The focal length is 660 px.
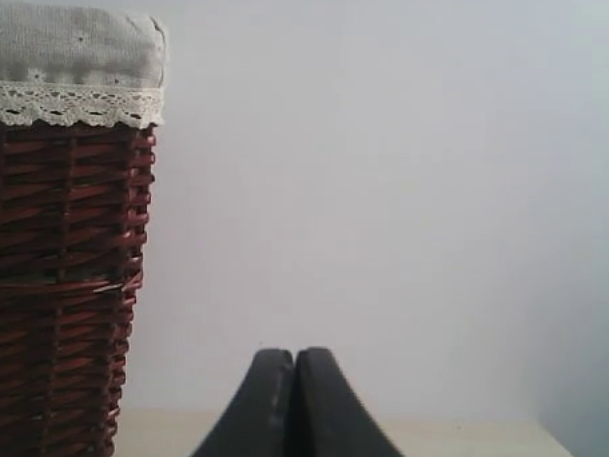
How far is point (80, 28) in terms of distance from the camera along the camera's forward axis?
38.0cm

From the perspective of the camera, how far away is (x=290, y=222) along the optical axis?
67.2 cm

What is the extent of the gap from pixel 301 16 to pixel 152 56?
252 mm

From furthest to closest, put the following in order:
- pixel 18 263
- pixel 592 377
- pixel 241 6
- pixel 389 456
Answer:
pixel 592 377
pixel 241 6
pixel 18 263
pixel 389 456

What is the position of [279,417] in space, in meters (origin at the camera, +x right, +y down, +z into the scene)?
(-0.003, 0.026, 0.092)

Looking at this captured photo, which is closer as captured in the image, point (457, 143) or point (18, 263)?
point (18, 263)

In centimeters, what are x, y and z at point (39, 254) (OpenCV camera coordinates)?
(-16.8, 1.6, 41.6)

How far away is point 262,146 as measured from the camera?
64.6cm

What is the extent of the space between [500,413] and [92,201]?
554mm

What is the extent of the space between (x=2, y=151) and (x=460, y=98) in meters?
0.440

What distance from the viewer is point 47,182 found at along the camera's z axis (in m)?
0.405

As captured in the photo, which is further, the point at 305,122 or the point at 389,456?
the point at 305,122

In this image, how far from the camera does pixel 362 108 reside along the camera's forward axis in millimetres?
650

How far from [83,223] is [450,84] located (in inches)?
15.63

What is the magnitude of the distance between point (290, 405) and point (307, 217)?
57.7cm

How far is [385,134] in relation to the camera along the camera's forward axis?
2.166 ft

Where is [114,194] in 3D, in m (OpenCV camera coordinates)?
(-0.123, -0.022, 0.423)

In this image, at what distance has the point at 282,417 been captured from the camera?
92 mm

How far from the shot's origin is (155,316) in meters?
0.678

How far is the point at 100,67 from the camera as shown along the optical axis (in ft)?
1.285

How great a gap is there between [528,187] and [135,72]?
454mm

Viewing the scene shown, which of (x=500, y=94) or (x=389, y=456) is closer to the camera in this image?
(x=389, y=456)

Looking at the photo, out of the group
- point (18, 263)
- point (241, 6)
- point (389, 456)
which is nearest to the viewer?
point (389, 456)
